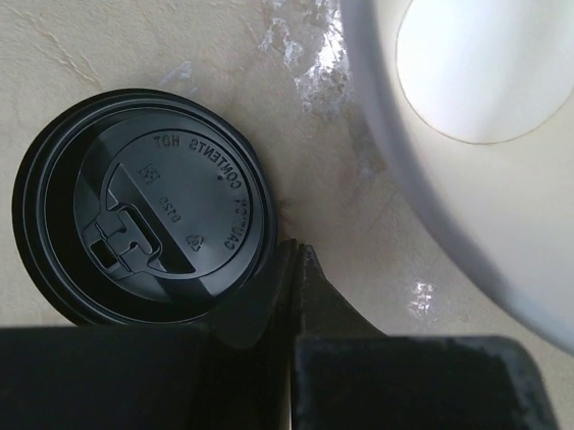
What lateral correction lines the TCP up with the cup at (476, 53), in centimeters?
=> Right 6.1cm.
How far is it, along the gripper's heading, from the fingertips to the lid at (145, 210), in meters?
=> Approximately 0.014m.
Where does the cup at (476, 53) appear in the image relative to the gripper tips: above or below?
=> Above.
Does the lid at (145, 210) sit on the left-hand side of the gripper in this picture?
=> Yes.
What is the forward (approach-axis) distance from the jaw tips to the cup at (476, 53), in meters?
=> Approximately 0.040m.
